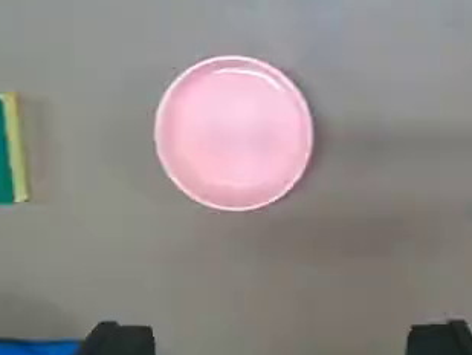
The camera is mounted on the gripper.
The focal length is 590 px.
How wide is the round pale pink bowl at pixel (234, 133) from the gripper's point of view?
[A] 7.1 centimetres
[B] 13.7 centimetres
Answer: B
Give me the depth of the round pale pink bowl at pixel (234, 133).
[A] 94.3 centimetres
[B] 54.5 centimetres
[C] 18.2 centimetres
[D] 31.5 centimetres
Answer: B
